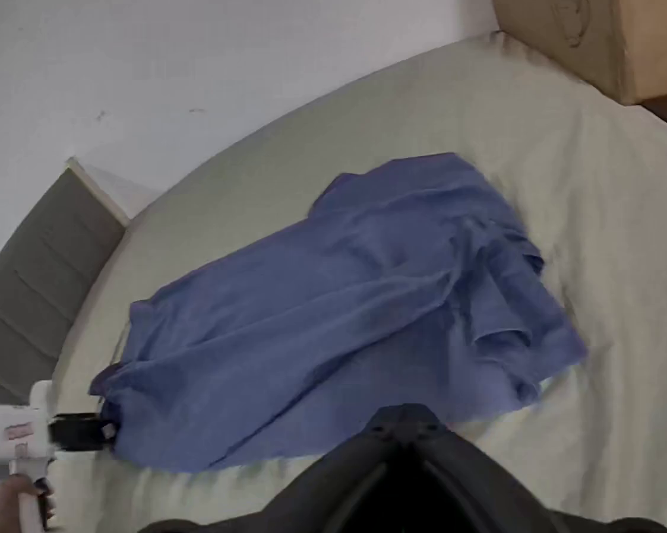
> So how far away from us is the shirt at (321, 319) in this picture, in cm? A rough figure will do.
29 centimetres.
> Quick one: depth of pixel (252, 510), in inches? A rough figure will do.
9 inches.
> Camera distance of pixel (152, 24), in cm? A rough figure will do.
76 centimetres.
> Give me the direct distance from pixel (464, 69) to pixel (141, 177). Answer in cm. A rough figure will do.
115 centimetres.
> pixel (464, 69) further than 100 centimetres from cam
Nope.
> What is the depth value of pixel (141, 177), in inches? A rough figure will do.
45 inches.
